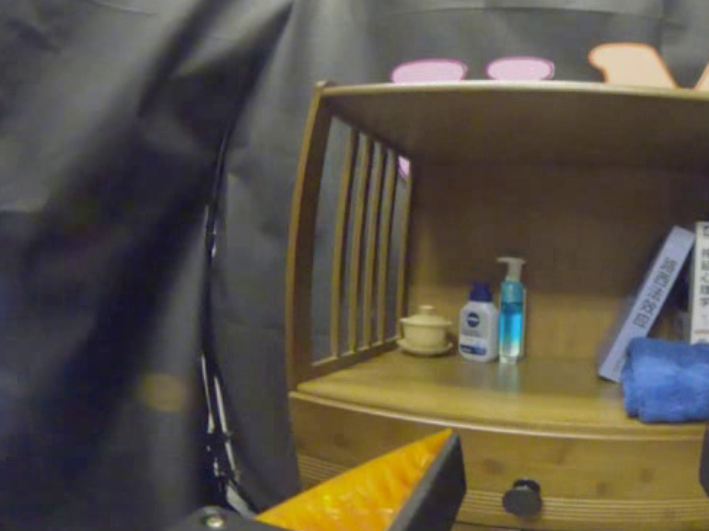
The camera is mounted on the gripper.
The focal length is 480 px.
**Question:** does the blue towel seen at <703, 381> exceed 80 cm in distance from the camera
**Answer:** No.

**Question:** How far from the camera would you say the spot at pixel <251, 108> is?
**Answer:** The depth of the spot at pixel <251, 108> is 97.3 cm.

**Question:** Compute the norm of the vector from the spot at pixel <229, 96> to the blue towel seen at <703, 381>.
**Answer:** A straight line from the spot at pixel <229, 96> to the blue towel seen at <703, 381> would be 102.6 cm long.

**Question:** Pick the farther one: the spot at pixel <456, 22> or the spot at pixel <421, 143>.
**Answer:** Of the spot at pixel <456, 22> and the spot at pixel <421, 143>, the camera is farther from the spot at pixel <456, 22>.

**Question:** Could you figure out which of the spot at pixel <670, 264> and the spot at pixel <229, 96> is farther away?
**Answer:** Between the spot at pixel <229, 96> and the spot at pixel <670, 264>, the one that lies farther from the camera is the spot at pixel <229, 96>.

